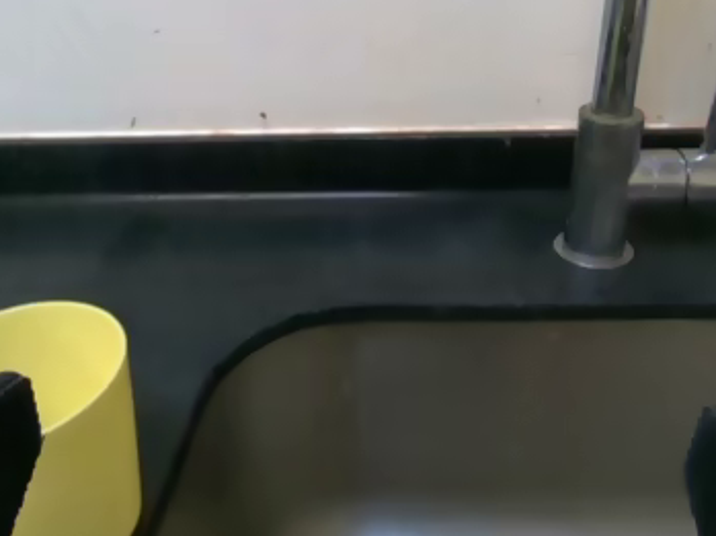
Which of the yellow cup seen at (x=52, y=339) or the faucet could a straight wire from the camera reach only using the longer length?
the faucet
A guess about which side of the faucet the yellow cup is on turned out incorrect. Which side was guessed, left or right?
right
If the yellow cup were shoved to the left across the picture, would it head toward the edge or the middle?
the edge
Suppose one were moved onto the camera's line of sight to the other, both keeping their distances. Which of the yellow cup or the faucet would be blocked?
the faucet
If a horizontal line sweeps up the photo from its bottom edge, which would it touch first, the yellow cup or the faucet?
the yellow cup
